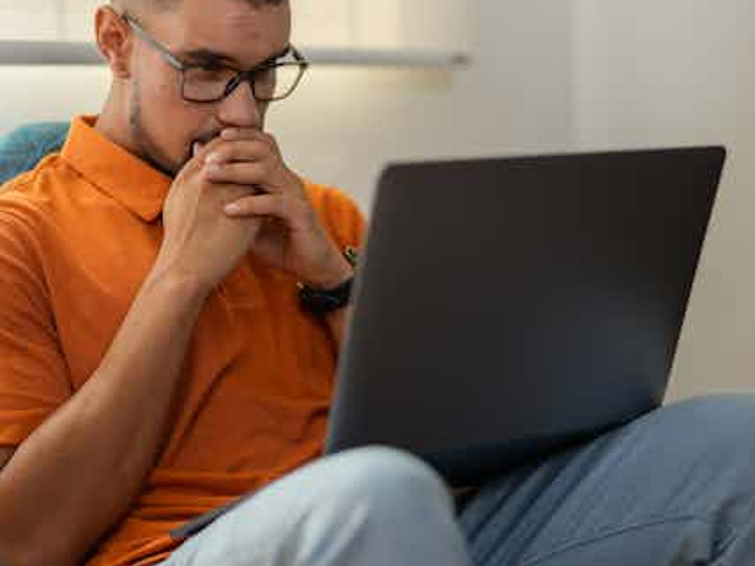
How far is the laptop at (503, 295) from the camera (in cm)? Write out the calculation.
Edges: (328, 449), (725, 152)
Real span ≈ 38.8 cm
Span in pixels = sqrt((725 - 328)^2 + (449 - 152)^2) = 496 px
Focal length ≈ 1480 px
Depth = focal length * real span / span in pixels = 1480 * 38.8 / 496 = 115.8 cm
